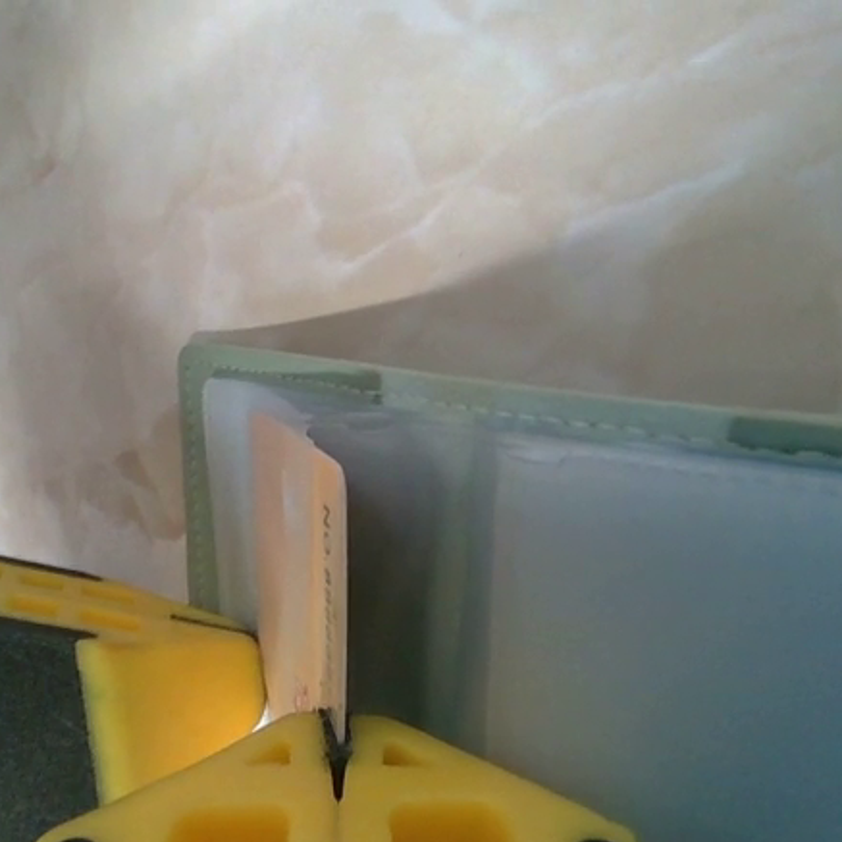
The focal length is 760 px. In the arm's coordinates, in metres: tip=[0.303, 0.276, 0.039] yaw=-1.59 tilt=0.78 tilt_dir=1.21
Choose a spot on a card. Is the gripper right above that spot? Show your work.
Card: at (303, 559)
Where the gripper would land: (456, 685)
Error right in the picture ≈ -0.018 m
Error up in the picture ≈ 0.019 m
Picture right, in the arm's axes = (cos(yaw), sin(yaw)) = (cos(-1.59), sin(-1.59)) = (-0.019, -1.000)
Picture up, in the arm's axes = (-sin(yaw), cos(yaw)) = (1.000, -0.019)
Move = error right * picture right + error up * picture up = -0.018 * (-0.019, -1.000) + 0.019 * (1.000, -0.019) = (0.019, 0.018) m
Target = tip + move = (0.303, 0.276) + (0.019, 0.018) = (0.322, 0.294) m
Distance to move = sqrt(0.019^2 + 0.018^2) = 0.026 m
Lined up (within 0.02 m)? 0.026 >= 0.02, so no
